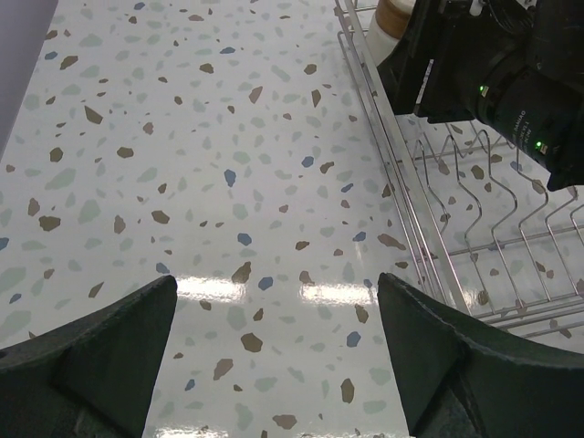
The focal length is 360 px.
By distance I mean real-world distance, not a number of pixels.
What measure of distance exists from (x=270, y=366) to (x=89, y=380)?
0.263 m

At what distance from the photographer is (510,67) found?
0.226 meters

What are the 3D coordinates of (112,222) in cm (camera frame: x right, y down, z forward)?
(-19.3, 0.0, 36.9)

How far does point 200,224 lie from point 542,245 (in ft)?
1.209

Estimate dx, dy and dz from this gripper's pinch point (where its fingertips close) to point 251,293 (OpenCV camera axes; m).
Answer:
(-0.037, 0.046, 0.202)

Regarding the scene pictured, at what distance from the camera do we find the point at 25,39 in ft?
1.473

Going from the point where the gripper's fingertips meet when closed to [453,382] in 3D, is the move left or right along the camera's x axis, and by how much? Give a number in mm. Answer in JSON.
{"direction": "right", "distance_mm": 44}

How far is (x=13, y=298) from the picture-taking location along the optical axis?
338 millimetres

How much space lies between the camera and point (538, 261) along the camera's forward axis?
0.375m

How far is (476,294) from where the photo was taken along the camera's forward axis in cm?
36.0

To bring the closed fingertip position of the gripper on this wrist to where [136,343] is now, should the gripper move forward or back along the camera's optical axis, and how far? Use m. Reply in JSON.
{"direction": "back", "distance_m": 0.040}

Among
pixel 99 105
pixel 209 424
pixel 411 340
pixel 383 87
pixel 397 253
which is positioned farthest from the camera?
pixel 99 105

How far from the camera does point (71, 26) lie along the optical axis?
0.461 metres

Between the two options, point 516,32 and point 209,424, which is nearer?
point 516,32

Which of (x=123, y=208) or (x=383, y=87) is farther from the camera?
(x=123, y=208)

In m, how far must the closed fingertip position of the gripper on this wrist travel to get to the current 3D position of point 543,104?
0.187

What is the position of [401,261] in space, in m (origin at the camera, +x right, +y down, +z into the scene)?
(0.108, 0.041, 0.368)

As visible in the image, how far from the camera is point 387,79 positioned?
0.331m

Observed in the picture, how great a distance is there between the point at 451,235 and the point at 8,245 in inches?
18.06

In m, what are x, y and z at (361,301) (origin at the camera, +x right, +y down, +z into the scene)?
(0.063, 0.079, 0.352)

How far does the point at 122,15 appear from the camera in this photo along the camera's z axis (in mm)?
471

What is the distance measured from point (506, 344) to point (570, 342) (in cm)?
36.4

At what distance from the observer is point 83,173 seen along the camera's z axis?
1.271ft

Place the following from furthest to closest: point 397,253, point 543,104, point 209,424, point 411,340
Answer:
point 397,253 → point 209,424 → point 543,104 → point 411,340

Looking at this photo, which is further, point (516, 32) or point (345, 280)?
point (345, 280)

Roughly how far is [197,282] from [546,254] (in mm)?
368

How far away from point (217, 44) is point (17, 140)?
0.262 meters
